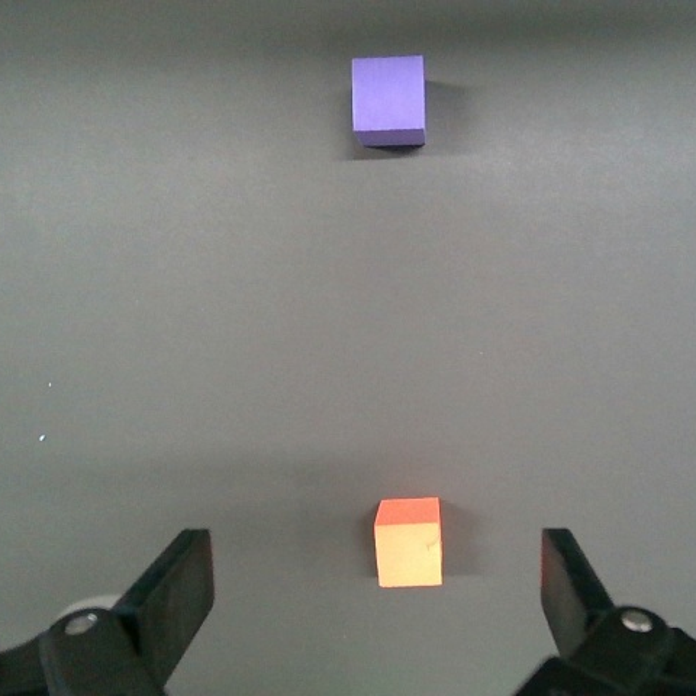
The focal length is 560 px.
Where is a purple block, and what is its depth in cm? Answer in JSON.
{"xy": [389, 99], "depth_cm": 48.1}
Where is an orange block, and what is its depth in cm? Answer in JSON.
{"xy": [409, 544], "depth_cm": 53.5}
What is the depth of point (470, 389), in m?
0.562
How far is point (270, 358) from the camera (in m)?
0.571
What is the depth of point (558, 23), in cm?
51.4
